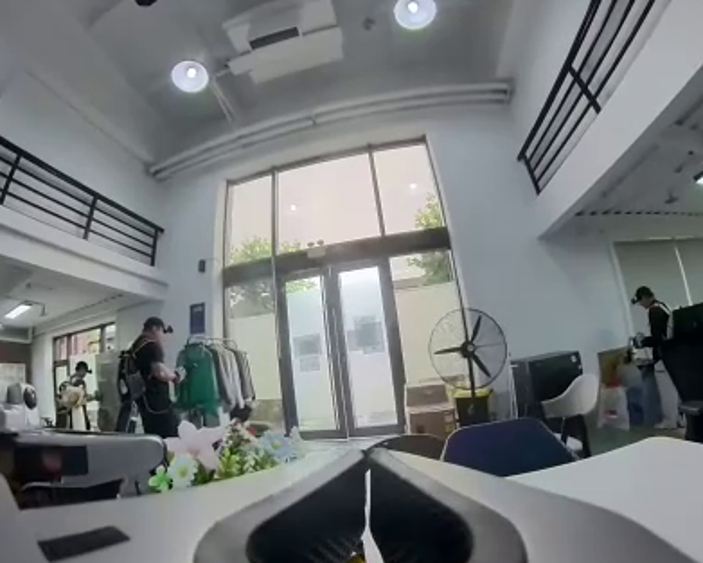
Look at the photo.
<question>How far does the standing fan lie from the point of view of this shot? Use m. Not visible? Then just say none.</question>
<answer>2.27</answer>
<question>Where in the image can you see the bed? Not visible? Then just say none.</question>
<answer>none</answer>
